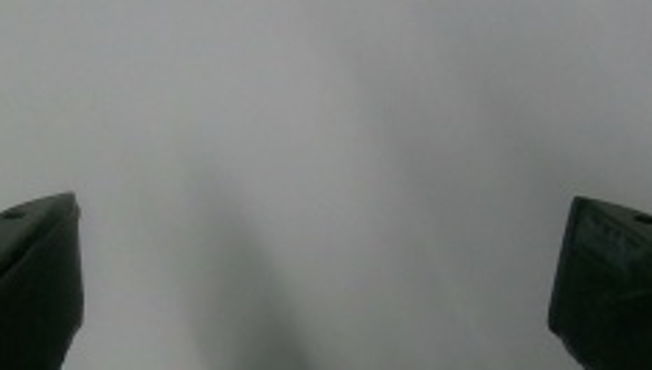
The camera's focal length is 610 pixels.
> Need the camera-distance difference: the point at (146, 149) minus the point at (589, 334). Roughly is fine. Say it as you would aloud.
sixty-four millimetres
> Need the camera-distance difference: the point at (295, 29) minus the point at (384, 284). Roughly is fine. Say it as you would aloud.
twenty-two millimetres
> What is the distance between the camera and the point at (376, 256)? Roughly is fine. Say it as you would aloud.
one hundred forty millimetres
